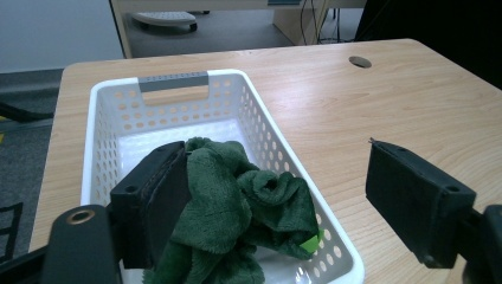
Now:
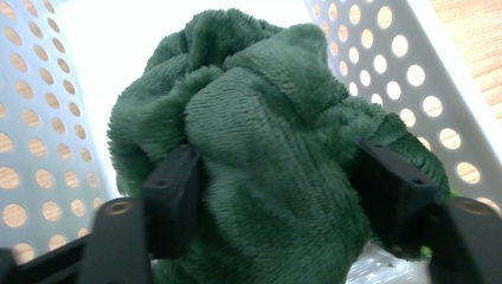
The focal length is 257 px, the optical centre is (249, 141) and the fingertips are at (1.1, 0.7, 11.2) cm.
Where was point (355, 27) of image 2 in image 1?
[267, 151]
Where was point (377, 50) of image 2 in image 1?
[274, 159]
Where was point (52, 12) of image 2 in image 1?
[114, 139]
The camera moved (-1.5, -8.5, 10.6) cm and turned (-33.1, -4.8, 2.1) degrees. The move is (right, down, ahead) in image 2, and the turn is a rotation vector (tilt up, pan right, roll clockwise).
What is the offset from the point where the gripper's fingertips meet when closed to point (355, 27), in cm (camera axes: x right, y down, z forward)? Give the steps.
In image 1: (267, 151)
Lens distortion: small
With the camera's turn undone = (267, 151) rotated by (33.1, 4.8, -2.1) degrees = (292, -15)
Shift in x = 292 - 355 = -63 px
Pixels from centre = 292 - 249 = 43 px
Depth = (focal length × move right - pixels from centre × move ahead) / shift = (257 × (-1.5) - 43 × 10.6) / (-63) = (-385.5 - 455.8) / (-63) = -841.3 / (-63) = 13.4 cm
Right of the camera = (x - centre x) × depth / focal length = (355 - 249) × 13.4 / 257 = 5.5 cm
Down from the camera = (y - centre y) × depth / focal length = (27 - 141) × 13.4 / 257 = -5.9 cm
From the fingertips = (right, down, depth) - fingertips = (5.5, -5.9, 13.4) - (1.1, 0.7, 11.2) = (4.4, -6.6, 2.2) cm
Between the fingers? no
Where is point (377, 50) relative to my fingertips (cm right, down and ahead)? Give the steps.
In image 1: (274, 159)
Lens distortion: small
With the camera's turn undone = (274, 159) rotated by (33.1, 4.8, -2.1) degrees = (300, -5)
Shift in x = 300 - 377 = -77 px
Pixels from centre = 300 - 249 = 51 px
Depth = (focal length × move right - pixels from centre × move ahead) / shift = (257 × (-1.5) - 51 × 10.6) / (-77) = (-385.5 - 540.6) / (-77) = -926.1 / (-77) = 12.0 cm
Right of the camera = (x - centre x) × depth / focal length = (377 - 249) × 12.0 / 257 = 6.0 cm
Down from the camera = (y - centre y) × depth / focal length = (50 - 141) × 12.0 / 257 = -4.2 cm
From the fingertips = (right, down, depth) - fingertips = (6.0, -4.2, 12.0) - (1.1, 0.7, 11.2) = (4.9, -4.9, 0.8) cm
Between the fingers? no
